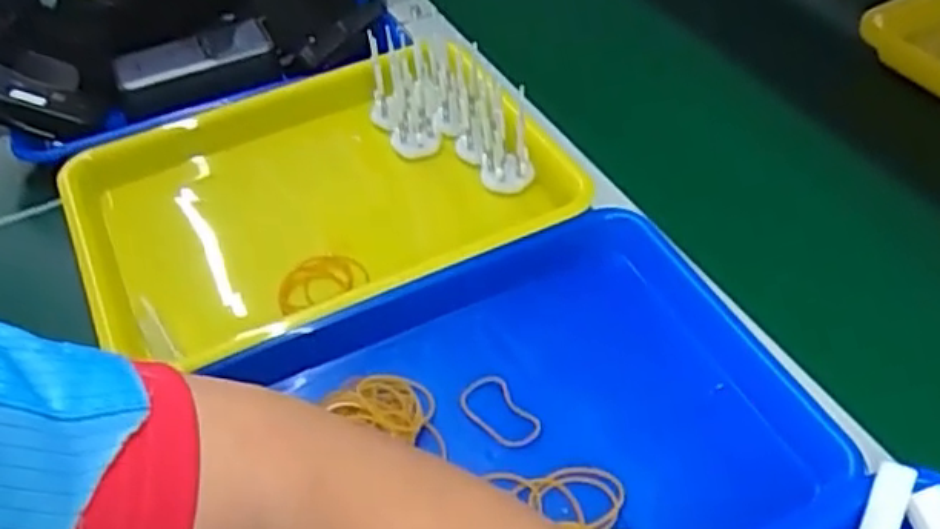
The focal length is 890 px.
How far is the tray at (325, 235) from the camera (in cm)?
67.4
